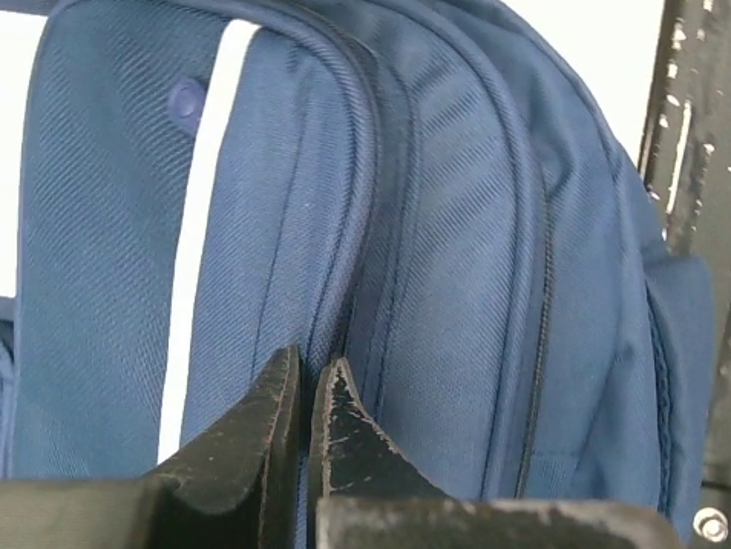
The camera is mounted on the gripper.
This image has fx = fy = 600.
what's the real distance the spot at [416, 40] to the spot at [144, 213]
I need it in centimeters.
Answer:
9.4 cm
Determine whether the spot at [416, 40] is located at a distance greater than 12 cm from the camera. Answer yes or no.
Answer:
yes
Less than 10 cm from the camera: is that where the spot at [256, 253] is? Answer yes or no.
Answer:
no
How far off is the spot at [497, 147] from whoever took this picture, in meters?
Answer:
0.170 m
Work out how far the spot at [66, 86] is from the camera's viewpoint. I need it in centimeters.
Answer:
17.0 cm
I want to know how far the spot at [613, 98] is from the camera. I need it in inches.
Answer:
9.9 in
